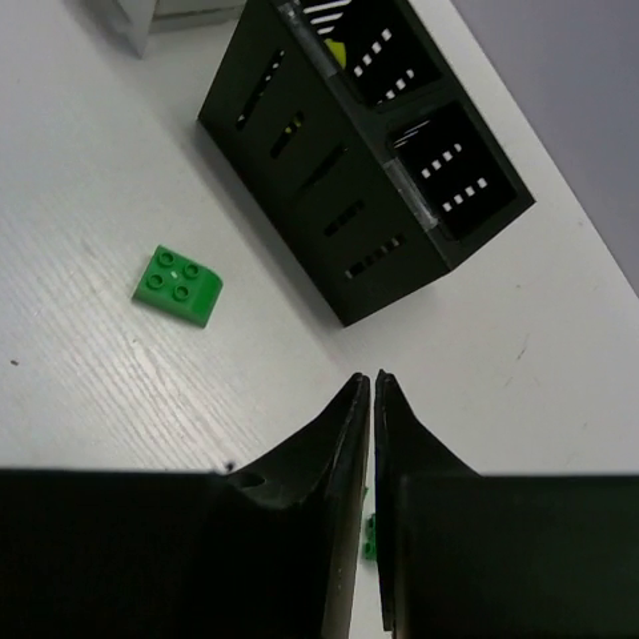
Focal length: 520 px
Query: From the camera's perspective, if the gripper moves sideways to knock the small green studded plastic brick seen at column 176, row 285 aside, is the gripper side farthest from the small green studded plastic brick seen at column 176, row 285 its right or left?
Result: right
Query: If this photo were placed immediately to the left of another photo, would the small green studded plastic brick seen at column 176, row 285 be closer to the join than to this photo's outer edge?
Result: no
